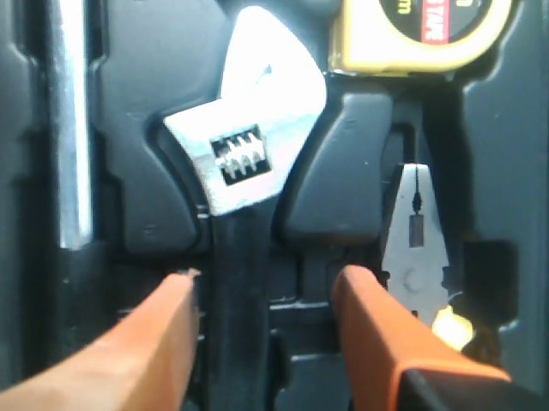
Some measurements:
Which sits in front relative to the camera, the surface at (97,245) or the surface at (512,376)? surface at (97,245)
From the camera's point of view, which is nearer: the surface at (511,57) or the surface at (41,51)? surface at (41,51)
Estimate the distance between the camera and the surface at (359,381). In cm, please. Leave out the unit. 10.1
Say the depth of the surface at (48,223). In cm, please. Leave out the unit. 12.4
